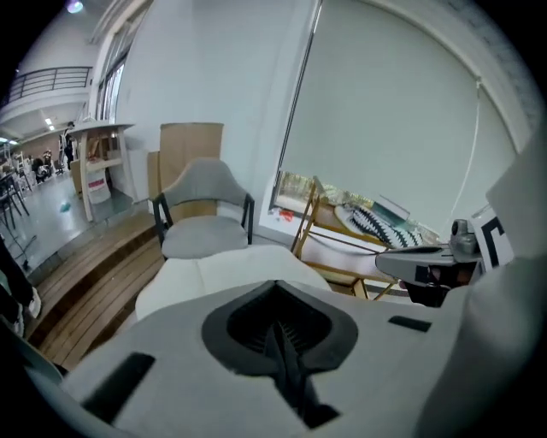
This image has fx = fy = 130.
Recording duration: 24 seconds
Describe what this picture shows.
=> A wide-angle view of an indoor space shows a grey armchair, cardboard, a wooden-framed piece of furniture by a covered window, wooden steps on the left, and parts of a robot or gripper in the foreground.
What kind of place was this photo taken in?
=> A large indoor room
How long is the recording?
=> The recording is 24 seconds long.
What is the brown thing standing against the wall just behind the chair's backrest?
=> It is a piece of cardboard.
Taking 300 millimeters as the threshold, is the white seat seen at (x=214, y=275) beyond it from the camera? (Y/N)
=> Y
